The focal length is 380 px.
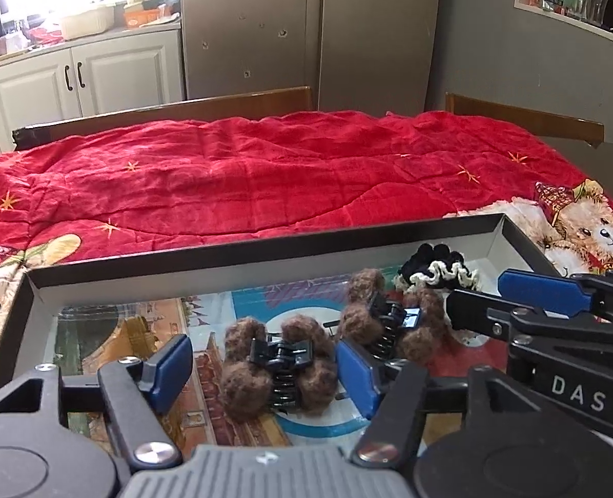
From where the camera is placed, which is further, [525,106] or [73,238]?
[525,106]

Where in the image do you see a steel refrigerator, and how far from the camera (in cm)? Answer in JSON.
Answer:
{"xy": [313, 12], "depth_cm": 108.5}

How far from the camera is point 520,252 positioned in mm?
241

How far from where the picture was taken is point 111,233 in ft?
0.899

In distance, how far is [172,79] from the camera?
140.0 centimetres

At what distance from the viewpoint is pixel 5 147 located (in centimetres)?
128.3

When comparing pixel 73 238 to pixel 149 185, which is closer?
pixel 73 238

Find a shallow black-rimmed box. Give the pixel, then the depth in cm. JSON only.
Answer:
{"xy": [262, 246], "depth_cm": 21.5}

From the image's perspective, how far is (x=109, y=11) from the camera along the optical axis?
4.153 ft

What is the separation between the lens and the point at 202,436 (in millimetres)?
153

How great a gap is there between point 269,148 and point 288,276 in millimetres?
201

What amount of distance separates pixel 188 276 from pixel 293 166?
0.176 metres

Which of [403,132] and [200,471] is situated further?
[403,132]

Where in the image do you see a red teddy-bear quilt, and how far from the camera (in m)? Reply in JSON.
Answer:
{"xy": [220, 182], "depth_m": 0.324}

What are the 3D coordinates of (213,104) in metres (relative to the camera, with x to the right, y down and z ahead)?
(-0.131, -0.211, 0.514)

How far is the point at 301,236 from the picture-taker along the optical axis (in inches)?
8.61

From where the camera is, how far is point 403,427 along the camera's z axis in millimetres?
70

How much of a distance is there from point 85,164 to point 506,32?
128.2cm

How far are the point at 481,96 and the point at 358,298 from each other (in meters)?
1.307

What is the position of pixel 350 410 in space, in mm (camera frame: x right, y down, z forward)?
(23, 77, 172)
